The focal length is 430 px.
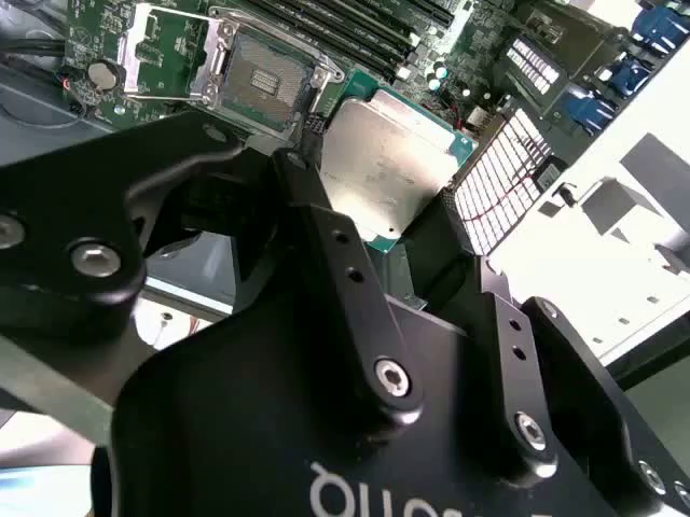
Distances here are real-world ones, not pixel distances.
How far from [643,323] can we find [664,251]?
0.108 m

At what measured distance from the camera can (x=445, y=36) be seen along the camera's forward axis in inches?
11.65

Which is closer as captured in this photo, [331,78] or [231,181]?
[231,181]

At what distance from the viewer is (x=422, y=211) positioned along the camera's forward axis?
0.157 m

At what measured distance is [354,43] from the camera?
0.300m

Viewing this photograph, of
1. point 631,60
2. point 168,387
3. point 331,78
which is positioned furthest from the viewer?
point 331,78

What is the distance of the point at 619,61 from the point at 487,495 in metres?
0.215

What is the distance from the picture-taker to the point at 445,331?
97 mm

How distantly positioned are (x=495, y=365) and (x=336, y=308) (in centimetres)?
3.6

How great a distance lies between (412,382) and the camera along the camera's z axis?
6.9 centimetres

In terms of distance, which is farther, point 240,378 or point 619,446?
point 619,446

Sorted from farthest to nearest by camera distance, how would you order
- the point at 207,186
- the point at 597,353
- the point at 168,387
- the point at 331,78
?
1. the point at 597,353
2. the point at 331,78
3. the point at 207,186
4. the point at 168,387

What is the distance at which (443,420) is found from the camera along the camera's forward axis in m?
0.075

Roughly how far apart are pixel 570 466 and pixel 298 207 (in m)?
0.076

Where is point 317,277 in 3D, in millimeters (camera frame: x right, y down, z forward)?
(-5, 4, 80)

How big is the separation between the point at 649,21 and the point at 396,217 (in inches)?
6.02

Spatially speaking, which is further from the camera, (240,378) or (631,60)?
(631,60)

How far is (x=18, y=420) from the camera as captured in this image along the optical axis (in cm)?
36.9

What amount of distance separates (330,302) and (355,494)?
30 millimetres

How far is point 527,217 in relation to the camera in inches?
8.33

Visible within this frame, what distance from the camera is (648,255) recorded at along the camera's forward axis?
1.398 ft

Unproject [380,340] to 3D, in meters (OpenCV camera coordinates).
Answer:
(0.006, 0.014, 0.072)

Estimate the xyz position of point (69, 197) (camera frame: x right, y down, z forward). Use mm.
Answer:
(-44, -10, 69)
